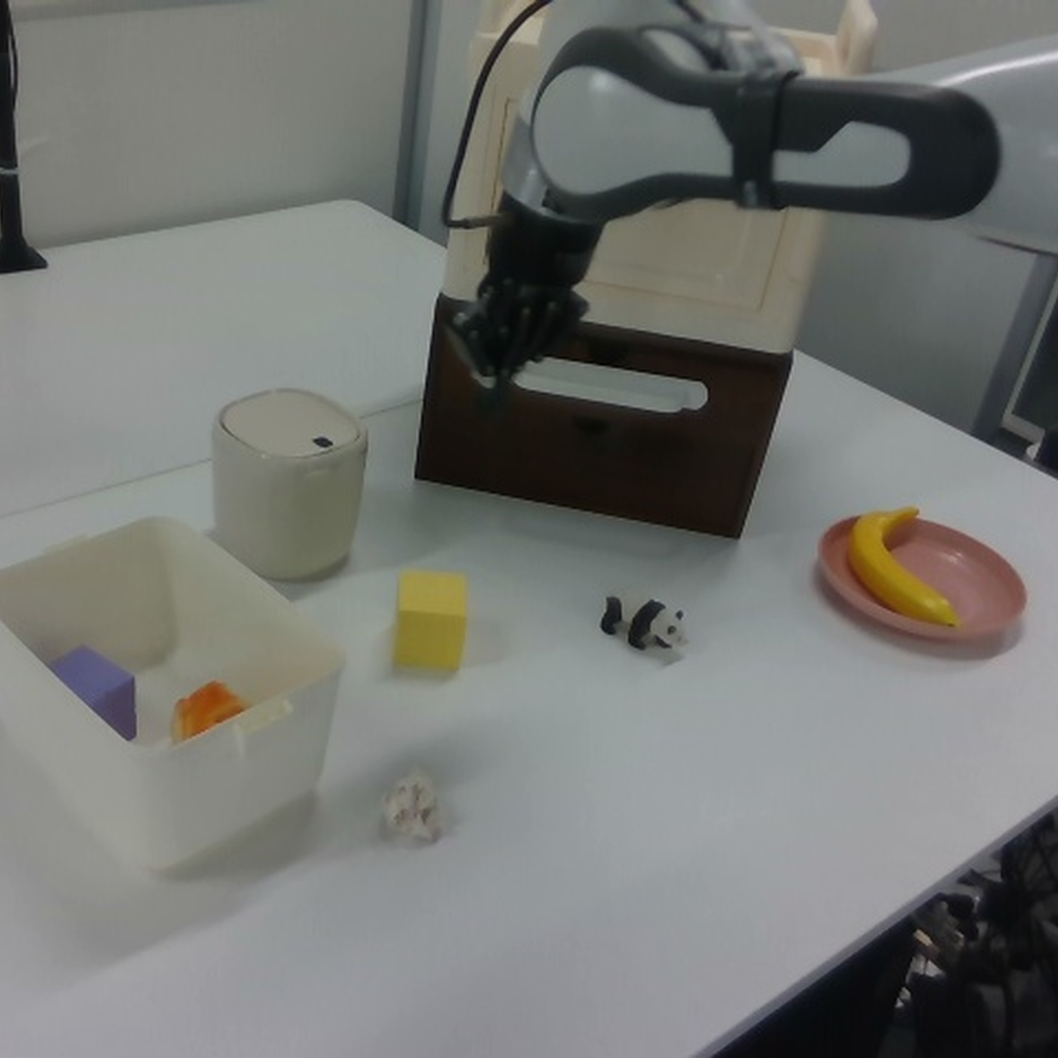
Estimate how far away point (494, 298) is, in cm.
93.5
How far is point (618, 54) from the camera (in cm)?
71.8
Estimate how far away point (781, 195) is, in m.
0.679
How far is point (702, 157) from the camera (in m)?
0.697
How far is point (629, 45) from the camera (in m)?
0.717
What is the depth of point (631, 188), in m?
0.729
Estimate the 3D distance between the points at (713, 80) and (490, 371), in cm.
33.3
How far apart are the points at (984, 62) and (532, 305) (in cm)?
36.5
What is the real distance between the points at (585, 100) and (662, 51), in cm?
5.0
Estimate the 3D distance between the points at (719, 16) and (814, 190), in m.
0.171
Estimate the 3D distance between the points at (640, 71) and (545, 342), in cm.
31.2
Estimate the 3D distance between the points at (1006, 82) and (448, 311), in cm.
40.7
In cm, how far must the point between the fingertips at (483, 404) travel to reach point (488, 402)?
1.9
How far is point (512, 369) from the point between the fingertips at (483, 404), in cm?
4.1
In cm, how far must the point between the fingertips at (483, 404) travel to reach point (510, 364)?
4.3
